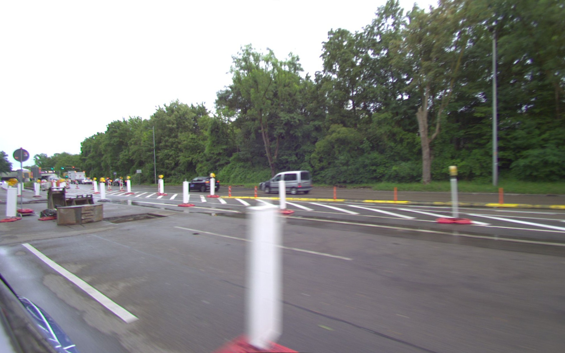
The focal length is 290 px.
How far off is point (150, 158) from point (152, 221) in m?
49.0

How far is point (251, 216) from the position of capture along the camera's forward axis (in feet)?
37.2

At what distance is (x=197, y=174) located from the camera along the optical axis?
157 feet

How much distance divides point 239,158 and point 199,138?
15558 mm

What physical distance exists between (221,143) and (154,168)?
16.9 m

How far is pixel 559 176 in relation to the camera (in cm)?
1795

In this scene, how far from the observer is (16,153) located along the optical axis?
44.1 ft

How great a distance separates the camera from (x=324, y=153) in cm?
2853

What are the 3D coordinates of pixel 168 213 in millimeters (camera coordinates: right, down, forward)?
(-4854, 1632, 12988)

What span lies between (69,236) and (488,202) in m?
16.2

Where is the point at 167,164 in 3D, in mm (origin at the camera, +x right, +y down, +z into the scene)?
(-18705, -1772, 49775)

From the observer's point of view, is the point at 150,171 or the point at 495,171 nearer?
the point at 495,171

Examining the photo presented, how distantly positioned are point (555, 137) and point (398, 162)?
9572mm

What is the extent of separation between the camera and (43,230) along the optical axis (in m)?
9.31

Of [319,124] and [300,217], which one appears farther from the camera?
[319,124]

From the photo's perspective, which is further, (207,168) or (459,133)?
(207,168)

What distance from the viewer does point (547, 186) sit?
1738 cm

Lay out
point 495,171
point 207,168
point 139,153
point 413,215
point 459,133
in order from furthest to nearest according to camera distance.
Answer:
point 139,153
point 207,168
point 459,133
point 495,171
point 413,215

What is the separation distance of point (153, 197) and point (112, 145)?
56225mm

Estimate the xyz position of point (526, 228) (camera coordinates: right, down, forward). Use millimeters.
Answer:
(6208, 1288, 7323)

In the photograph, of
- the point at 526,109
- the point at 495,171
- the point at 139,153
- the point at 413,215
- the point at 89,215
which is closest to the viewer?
the point at 413,215

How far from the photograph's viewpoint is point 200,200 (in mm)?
18245

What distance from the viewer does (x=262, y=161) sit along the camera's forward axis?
35940mm
